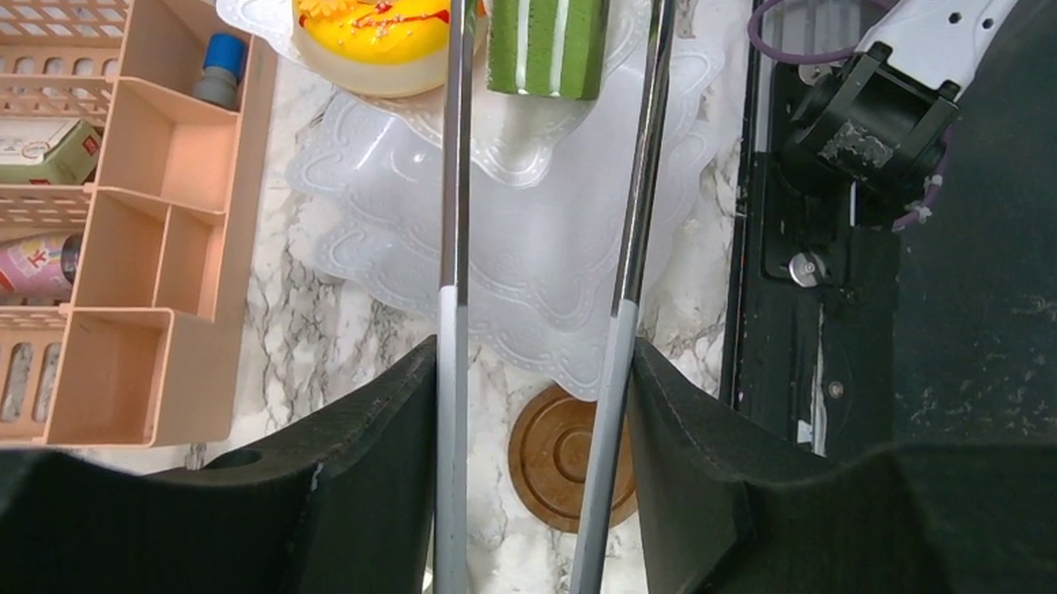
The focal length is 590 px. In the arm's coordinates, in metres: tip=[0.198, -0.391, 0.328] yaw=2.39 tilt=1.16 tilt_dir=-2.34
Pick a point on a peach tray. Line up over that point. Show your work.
Peach tray: at (109, 366)
Spot straight below the gripper: (539, 415)
Error right in the picture ≈ -0.290 m
Error up in the picture ≈ 0.030 m
Picture right, in the arm's axes = (cos(yaw), sin(yaw)) = (cos(2.39), sin(2.39)) = (-0.731, 0.683)
Picture up, in the arm's axes = (-sin(yaw), cos(yaw)) = (-0.683, -0.731)
Move = error right × picture right + error up × picture up = -0.290 × (-0.731, 0.683) + 0.030 × (-0.683, -0.731) = (0.191, -0.220) m
Target = tip + move = (0.198, -0.391) + (0.191, -0.220) = (0.389, -0.611) m
Length of the move = √(0.191² + (-0.220)²) = 0.291 m
Already lined up (within 0.02 m)? 0.291 ≥ 0.02, so no
